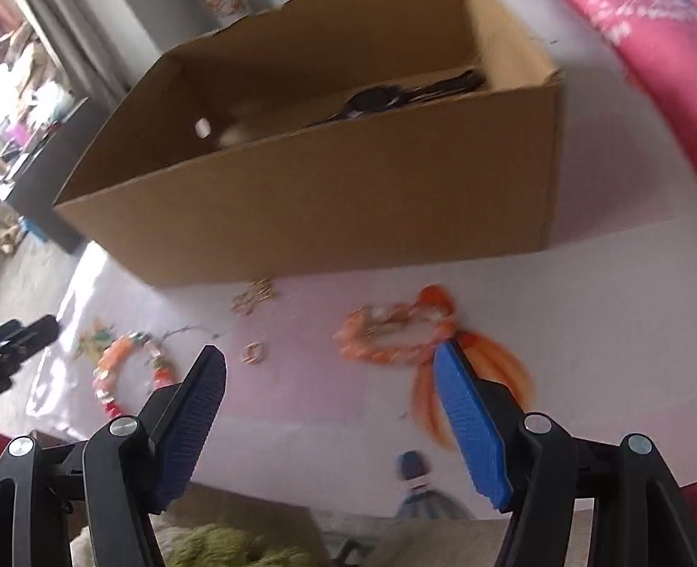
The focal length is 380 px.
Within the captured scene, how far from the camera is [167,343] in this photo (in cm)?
25.9

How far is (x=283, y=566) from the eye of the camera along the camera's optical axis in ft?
0.585

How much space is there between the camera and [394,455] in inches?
6.89

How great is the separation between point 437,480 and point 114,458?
5.79 inches

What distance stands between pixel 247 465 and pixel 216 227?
0.139 metres

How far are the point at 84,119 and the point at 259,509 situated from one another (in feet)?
5.428

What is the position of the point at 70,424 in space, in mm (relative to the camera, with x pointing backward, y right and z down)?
(-246, -232, 125)

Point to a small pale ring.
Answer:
(254,352)

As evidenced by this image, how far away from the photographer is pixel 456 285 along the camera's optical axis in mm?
211

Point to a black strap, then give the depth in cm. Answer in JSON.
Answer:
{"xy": [394, 96], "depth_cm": 29.4}

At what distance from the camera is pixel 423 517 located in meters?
0.155

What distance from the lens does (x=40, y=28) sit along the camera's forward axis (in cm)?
100.7

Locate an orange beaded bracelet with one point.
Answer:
[388, 336]

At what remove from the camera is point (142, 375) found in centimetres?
25.0

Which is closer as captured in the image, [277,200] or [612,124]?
[277,200]

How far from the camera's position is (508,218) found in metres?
0.183

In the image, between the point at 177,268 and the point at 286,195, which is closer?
the point at 286,195

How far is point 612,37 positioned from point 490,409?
41.3 centimetres

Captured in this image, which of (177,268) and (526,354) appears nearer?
(526,354)

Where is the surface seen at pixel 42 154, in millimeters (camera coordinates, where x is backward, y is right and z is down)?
(-1071, -1189, -479)
